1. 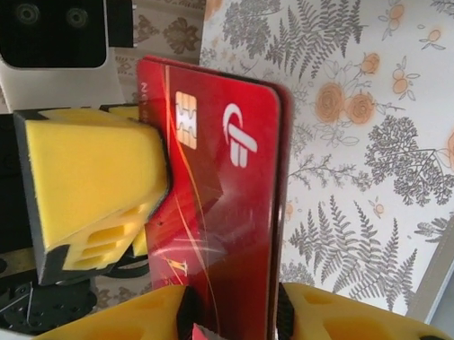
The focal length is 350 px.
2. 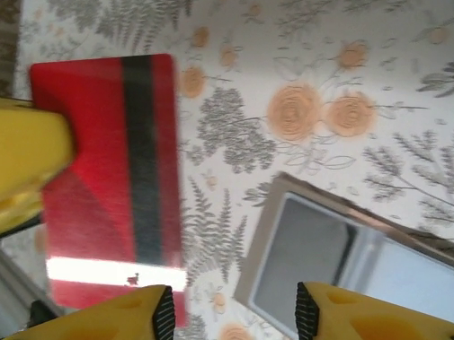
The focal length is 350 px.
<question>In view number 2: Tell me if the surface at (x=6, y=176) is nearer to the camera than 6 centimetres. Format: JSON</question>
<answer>{"estimate": false}</answer>
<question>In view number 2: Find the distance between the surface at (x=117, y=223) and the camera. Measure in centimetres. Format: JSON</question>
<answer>{"estimate_cm": 11.3}</answer>
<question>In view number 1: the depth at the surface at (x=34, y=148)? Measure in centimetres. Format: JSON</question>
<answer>{"estimate_cm": 8.3}</answer>
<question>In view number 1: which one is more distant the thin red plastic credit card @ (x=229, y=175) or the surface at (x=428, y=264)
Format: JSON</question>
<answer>{"estimate": "surface at (x=428, y=264)"}</answer>
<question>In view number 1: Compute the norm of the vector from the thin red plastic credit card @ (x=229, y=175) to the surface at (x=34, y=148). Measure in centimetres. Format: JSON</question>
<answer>{"estimate_cm": 4.9}</answer>
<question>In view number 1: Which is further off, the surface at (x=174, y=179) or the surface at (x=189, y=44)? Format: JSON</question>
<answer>{"estimate": "surface at (x=189, y=44)"}</answer>
